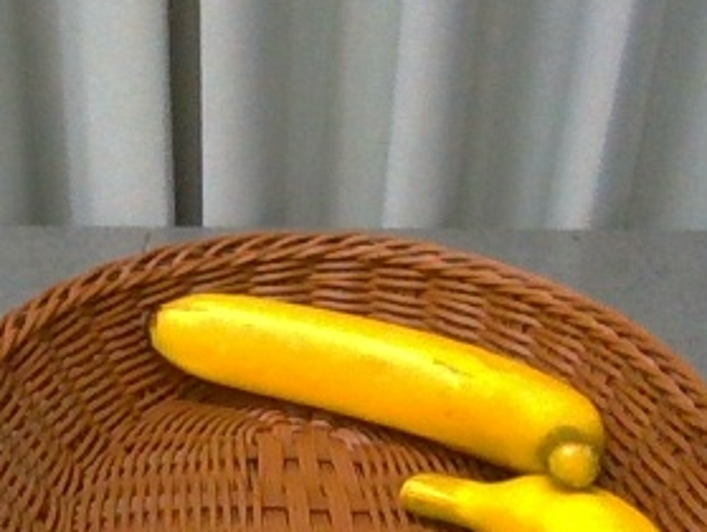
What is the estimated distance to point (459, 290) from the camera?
43.2cm

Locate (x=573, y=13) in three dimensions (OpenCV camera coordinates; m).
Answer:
(0.130, -0.150, 0.666)

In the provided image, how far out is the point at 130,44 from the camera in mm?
620

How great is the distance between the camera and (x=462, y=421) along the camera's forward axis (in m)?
0.37

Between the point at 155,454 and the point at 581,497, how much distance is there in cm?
15.8

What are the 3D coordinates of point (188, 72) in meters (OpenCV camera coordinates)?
(-0.105, -0.121, 0.649)

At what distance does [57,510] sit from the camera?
1.103 ft

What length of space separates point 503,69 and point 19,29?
30.6 cm

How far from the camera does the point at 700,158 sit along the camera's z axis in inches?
28.35

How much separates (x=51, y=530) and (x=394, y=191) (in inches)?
16.03

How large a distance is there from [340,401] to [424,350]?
38 mm

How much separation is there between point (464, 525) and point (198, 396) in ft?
0.44

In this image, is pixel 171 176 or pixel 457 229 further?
pixel 457 229

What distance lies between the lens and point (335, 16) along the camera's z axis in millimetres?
657

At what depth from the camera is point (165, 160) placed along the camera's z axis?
25.58 inches

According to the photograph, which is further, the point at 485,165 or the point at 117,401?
the point at 485,165

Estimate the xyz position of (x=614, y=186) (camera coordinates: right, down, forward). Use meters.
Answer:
(0.166, -0.049, 0.703)

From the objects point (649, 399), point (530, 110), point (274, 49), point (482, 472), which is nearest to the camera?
point (649, 399)

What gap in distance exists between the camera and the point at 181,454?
0.38 metres

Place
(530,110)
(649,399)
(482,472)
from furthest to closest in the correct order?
1. (530,110)
2. (482,472)
3. (649,399)

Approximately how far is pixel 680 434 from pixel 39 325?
0.23m

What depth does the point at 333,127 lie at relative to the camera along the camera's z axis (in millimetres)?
684
